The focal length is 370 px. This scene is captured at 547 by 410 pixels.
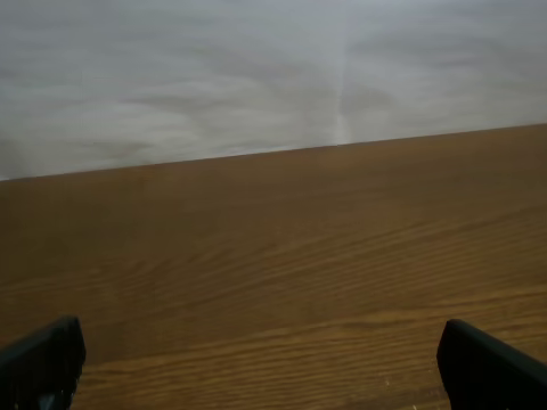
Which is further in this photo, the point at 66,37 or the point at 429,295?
the point at 66,37

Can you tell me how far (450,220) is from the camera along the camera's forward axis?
0.46 meters

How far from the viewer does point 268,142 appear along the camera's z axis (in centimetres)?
65.5

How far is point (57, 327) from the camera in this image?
8.7cm

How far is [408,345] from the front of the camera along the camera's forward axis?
0.30 metres

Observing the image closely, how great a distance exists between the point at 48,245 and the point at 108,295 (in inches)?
5.31

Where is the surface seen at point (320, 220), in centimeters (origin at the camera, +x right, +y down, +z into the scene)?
(5.8, 1.9, 46.4)

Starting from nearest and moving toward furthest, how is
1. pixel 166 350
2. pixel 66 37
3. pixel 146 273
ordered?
pixel 166 350 → pixel 146 273 → pixel 66 37

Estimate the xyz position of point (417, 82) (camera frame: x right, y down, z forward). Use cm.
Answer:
(25.2, -21.5, 65.8)

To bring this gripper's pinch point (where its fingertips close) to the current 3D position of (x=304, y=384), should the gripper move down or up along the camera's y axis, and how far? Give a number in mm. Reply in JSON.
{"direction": "down", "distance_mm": 95}

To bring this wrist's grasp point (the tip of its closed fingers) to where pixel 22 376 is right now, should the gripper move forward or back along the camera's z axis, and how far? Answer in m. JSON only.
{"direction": "back", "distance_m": 0.022}

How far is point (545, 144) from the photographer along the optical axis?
0.67m

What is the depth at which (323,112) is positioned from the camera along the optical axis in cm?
64.7

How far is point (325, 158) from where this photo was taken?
2.077 ft

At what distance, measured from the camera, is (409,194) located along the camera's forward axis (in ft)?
1.70

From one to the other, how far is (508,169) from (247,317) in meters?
0.49

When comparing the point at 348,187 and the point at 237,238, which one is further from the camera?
the point at 348,187

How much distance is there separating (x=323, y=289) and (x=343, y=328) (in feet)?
0.16

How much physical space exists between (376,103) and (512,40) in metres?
0.26

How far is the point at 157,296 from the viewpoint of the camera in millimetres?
348

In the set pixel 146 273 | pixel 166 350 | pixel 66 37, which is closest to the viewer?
pixel 166 350

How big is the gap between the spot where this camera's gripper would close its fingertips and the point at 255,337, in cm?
22.3

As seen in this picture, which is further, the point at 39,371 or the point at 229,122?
the point at 229,122

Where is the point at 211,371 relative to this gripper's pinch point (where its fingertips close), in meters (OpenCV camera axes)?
(-0.043, 0.091, 0.181)

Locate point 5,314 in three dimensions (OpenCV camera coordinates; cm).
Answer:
(-24.7, 10.1, 32.6)

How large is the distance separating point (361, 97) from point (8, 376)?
653 mm

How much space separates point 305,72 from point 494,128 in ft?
1.34
